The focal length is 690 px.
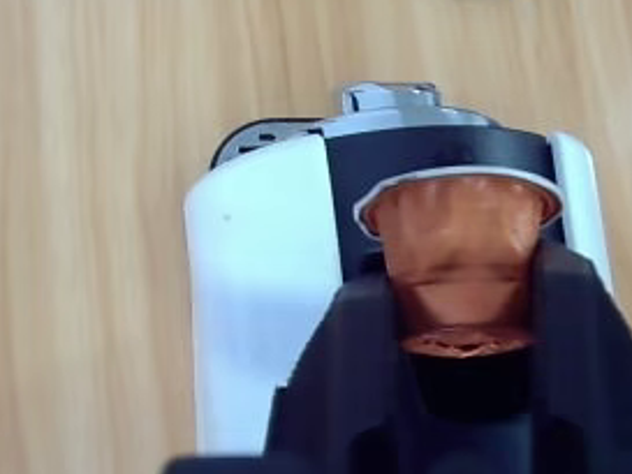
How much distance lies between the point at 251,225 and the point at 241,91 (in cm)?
23.5

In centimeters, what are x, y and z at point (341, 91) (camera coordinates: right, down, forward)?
(1.4, -7.7, 37.8)

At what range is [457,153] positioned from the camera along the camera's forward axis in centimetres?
13.5

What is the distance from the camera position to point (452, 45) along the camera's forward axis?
0.394 metres

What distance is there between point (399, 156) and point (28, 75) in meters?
0.270

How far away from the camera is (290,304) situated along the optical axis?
13.9 cm

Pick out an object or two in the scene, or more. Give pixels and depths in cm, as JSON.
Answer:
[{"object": "orange capsule", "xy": [457, 248], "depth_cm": 10.4}]

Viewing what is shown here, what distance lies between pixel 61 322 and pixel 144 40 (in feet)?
0.465

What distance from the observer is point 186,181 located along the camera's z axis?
356 mm

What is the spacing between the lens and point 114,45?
36.5 cm

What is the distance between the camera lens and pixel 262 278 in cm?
14.4

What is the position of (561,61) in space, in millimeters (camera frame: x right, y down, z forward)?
(146, -106, 403)

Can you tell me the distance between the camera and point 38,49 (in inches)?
14.14

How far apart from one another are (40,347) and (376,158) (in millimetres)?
244

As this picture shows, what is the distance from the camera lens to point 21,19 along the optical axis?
1.185 feet
